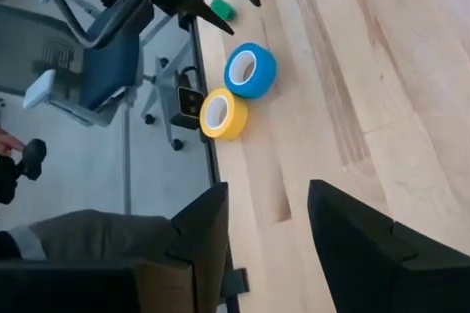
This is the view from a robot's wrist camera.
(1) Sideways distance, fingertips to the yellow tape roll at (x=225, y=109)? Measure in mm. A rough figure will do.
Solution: Left: 24mm
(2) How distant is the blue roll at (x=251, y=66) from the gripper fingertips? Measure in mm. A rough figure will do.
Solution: Approx. 294mm
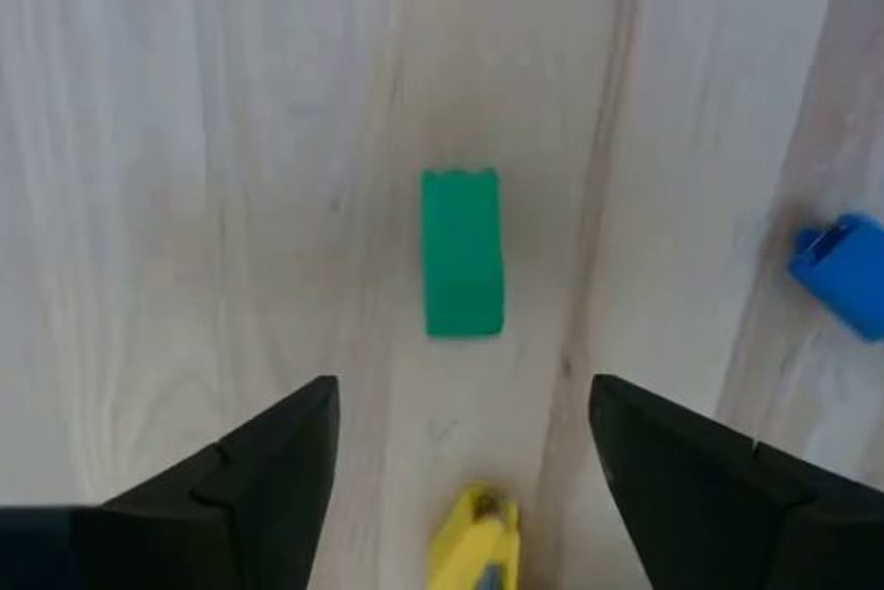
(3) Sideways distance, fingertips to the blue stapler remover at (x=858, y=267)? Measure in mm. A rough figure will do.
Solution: Right: 92mm
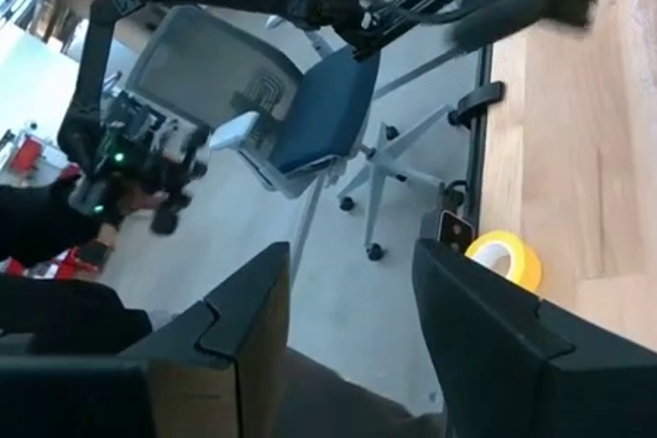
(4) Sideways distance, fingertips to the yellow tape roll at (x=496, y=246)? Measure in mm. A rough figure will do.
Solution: Right: 152mm
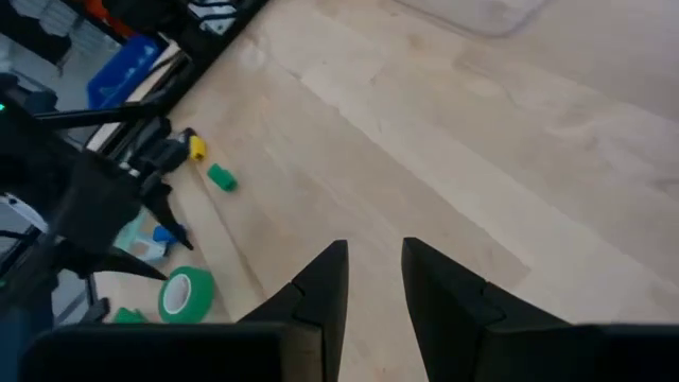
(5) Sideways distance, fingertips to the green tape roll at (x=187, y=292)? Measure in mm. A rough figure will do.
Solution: Left: 182mm
